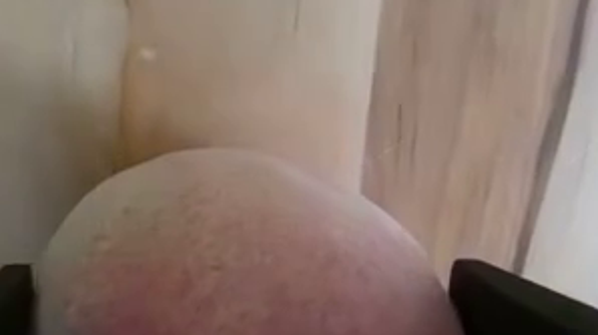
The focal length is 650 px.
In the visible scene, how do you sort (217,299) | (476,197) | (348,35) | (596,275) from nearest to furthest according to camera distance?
(217,299) < (348,35) < (476,197) < (596,275)

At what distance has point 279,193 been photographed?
0.097 metres

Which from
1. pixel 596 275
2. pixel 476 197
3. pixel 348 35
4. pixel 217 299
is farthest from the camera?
pixel 596 275

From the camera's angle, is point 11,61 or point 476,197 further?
point 476,197

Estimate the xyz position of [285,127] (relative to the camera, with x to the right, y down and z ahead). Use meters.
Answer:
(-0.003, -0.008, 0.137)

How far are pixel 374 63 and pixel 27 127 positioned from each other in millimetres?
71

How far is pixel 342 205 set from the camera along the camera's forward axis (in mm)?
100

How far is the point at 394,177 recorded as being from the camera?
0.489 ft

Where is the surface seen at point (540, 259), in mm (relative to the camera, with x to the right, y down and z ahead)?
(58, 23, 171)

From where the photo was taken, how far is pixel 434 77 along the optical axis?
139 millimetres

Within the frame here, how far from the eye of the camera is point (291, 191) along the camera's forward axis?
0.322 feet

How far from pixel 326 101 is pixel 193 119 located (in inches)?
1.08

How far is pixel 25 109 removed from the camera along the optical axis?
0.122 meters

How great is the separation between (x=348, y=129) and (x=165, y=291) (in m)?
0.066

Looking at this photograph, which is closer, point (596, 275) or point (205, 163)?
point (205, 163)

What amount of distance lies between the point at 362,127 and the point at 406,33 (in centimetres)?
2.1

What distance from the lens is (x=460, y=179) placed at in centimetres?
15.3

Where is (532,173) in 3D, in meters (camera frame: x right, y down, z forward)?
(0.051, 0.001, 0.157)

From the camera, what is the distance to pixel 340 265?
92mm

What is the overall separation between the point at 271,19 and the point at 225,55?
1.1 cm

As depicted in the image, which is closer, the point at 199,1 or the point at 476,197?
the point at 199,1

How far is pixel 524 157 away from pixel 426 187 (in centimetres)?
2.2

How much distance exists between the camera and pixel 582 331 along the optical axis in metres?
0.083
